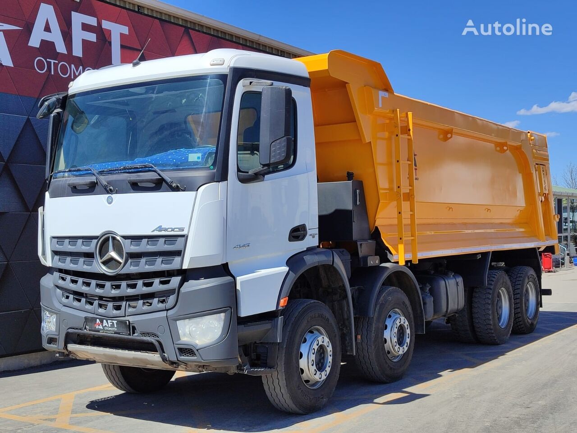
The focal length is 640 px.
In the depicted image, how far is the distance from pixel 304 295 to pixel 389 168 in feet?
6.66

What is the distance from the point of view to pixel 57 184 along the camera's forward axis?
234 inches

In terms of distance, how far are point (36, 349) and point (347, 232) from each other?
513 cm

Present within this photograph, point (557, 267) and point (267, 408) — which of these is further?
point (557, 267)

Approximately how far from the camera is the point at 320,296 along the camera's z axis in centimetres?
674

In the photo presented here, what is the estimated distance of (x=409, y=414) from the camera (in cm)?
598

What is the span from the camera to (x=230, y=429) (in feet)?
18.5

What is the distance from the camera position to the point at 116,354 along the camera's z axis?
5445mm

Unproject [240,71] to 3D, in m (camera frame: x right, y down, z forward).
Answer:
(-0.41, -1.25, 5.55)

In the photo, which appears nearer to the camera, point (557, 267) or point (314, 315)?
point (314, 315)

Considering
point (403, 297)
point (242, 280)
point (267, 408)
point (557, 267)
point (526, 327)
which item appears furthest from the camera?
point (557, 267)

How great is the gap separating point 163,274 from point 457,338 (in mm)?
6594

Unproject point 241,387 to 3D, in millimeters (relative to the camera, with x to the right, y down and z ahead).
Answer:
(-543, 1968, 7402)

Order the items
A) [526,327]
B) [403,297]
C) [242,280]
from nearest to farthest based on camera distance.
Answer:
[242,280]
[403,297]
[526,327]

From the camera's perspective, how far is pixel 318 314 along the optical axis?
615 cm

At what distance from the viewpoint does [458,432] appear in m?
5.38

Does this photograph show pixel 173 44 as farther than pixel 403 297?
Yes

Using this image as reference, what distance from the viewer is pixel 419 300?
26.2 ft

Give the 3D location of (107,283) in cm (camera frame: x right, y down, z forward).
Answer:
(-153, 56, 540)

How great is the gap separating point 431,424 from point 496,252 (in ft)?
18.6

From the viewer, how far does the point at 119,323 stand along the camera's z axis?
17.6 feet

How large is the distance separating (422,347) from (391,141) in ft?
12.6

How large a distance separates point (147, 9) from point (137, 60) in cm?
541
